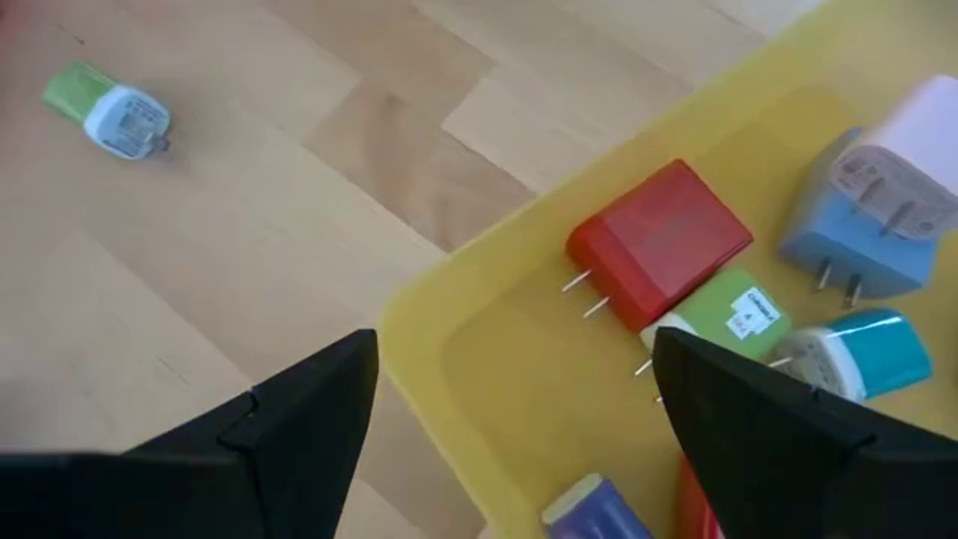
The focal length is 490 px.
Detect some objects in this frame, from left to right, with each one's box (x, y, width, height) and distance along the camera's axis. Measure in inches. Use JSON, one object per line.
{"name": "green and white charger", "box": [42, 63, 129, 97], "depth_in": 8.3}
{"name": "yellow plastic bin", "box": [380, 0, 578, 539], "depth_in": 7.8}
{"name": "red power adapter", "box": [563, 160, 190, 172], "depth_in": 7.2}
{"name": "green and white charger", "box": [639, 268, 153, 93], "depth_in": 6.8}
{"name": "teal and white charger", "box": [777, 308, 156, 95], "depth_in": 6.6}
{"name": "blue power adapter", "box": [780, 127, 159, 181], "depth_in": 7.1}
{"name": "white power adapter", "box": [828, 75, 130, 165], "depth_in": 6.5}

